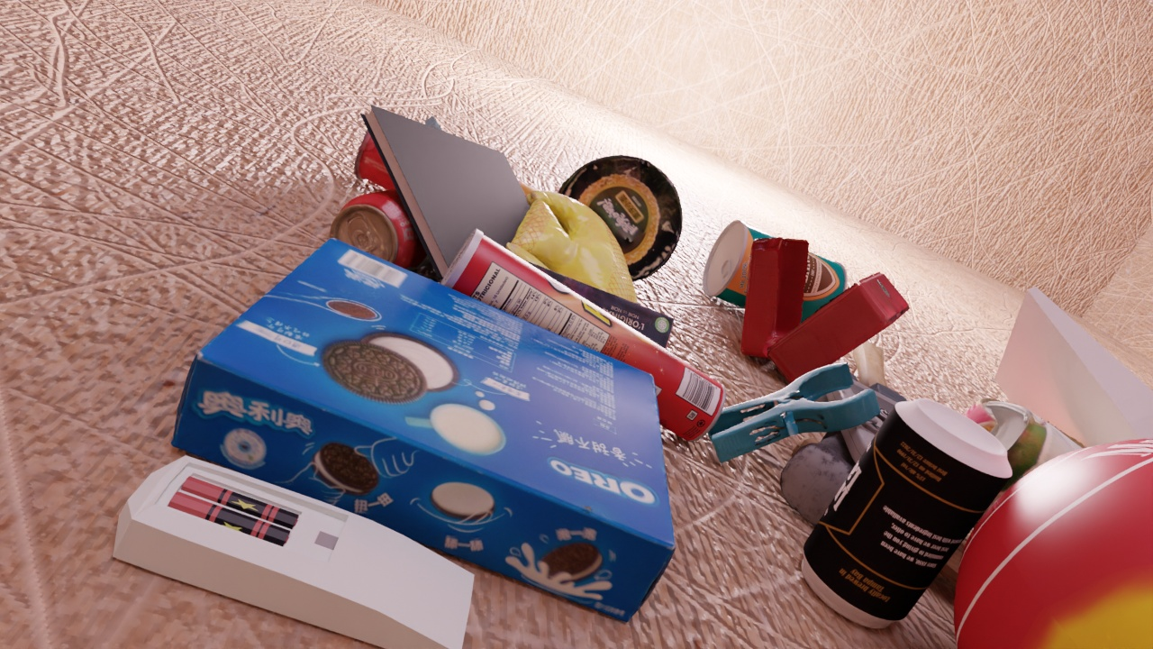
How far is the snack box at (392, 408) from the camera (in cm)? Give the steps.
Edges: (195, 354), (674, 542)
Actual size parallel to the image plane ≈ 29.1 cm
Size in the image = √((674 − 195)² + (542 − 354)²) = 515 px
Focal length ≈ 830 px
Distance = focal length × actual size ÷ size in the image = 830 × 29.1 ÷ 515 = 46.9 cm
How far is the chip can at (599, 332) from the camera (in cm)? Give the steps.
Edges: (457, 255), (716, 420)
Actual size parallel to the image plane ≈ 21.9 cm
Size in the image = √((716 − 457)² + (420 − 255)²) = 307 px
Distance = focal length × actual size ÷ size in the image = 830 × 21.9 ÷ 307 = 59.2 cm
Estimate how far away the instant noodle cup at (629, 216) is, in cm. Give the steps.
Edges: (587, 162), (669, 259)
Actual size parallel to the image plane ≈ 14.1 cm
Size in the image = √((669 − 587)² + (259 − 162)²) = 127 px
Distance = focal length × actual size ÷ size in the image = 830 × 14.1 ÷ 127 = 92.1 cm
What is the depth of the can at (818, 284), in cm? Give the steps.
Edges: (717, 239), (842, 292)
Actual size parallel to the image plane ≈ 16.9 cm
Size in the image = √((842 − 717)² + (292 − 239)²) = 136 px
Distance = focal length × actual size ÷ size in the image = 830 × 16.9 ÷ 136 = 103.1 cm
